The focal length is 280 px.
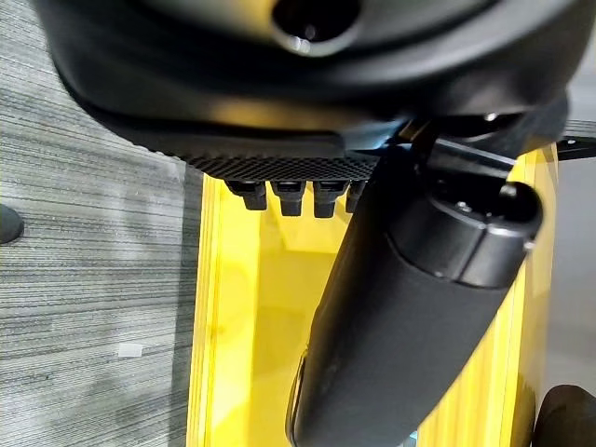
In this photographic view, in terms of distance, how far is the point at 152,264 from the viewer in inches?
22.76

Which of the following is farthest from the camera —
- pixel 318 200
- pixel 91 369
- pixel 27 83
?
pixel 91 369

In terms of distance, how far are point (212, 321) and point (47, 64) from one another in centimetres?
49.3

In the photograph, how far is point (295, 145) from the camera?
61mm

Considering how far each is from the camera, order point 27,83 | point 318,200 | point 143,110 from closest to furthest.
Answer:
point 143,110 → point 318,200 → point 27,83

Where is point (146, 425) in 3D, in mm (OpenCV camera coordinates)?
(-344, 392, 584)

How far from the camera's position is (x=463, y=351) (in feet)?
0.211

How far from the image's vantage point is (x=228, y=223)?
47.3 cm

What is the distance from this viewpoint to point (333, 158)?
2.98 inches

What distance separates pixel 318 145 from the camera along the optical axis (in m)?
0.061

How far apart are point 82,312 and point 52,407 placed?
0.164m

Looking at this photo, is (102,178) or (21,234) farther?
(102,178)

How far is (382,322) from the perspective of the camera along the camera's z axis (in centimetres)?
6.3

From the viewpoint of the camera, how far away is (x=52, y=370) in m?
0.476

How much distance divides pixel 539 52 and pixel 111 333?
0.677m

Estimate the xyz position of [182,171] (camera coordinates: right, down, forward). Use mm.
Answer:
(-280, -137, 607)

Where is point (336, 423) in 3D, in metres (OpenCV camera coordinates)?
(0.007, 0.054, 0.081)

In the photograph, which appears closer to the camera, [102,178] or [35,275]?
[35,275]

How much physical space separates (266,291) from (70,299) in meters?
0.337

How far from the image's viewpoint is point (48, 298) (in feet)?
1.540

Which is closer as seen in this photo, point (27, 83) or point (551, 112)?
point (551, 112)

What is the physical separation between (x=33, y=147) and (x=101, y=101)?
58.2 cm

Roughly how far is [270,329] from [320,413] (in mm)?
488
